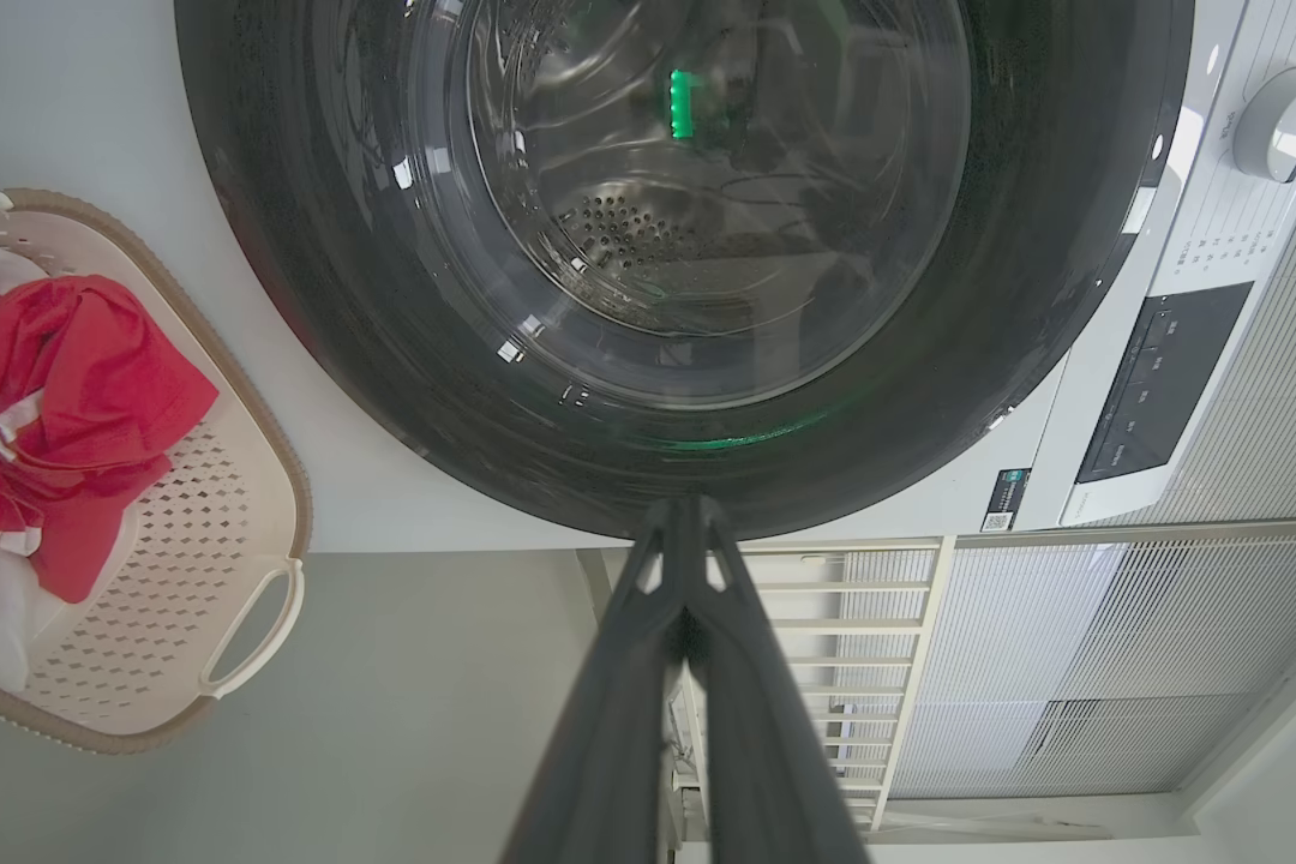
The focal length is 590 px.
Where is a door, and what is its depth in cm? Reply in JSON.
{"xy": [1032, 300], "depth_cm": 32.2}
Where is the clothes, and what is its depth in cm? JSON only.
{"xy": [58, 407], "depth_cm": 28.4}
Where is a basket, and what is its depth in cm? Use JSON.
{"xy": [240, 624], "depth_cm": 40.8}
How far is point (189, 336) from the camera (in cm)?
38.0
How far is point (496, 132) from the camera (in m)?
0.357
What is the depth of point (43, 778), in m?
0.371
